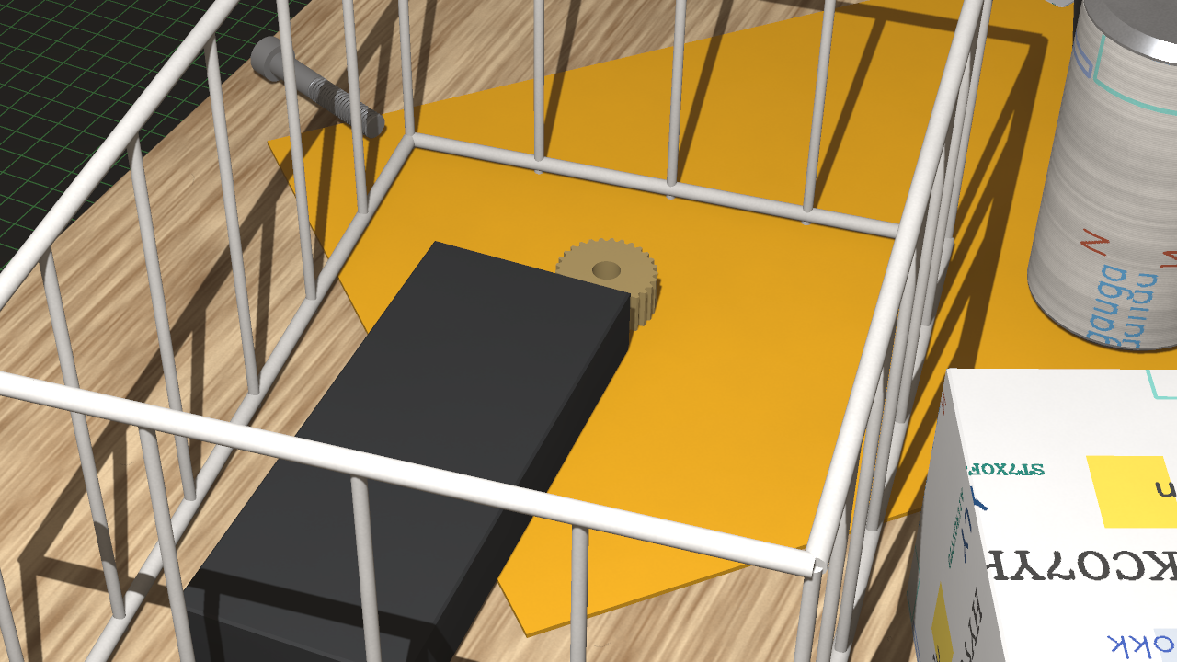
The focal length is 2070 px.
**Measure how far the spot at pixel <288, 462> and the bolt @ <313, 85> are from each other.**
roughly 21.7 cm

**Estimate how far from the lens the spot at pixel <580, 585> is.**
roughly 45.4 cm

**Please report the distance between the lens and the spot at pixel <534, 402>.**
roughly 64.0 cm

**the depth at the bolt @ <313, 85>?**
roughly 79.0 cm

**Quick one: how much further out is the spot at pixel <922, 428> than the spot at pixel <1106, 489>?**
roughly 14.7 cm

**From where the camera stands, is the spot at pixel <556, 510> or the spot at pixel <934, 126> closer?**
the spot at pixel <556, 510>

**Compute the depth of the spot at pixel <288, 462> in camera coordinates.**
roughly 61.9 cm

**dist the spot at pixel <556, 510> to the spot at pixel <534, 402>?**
roughly 20.1 cm

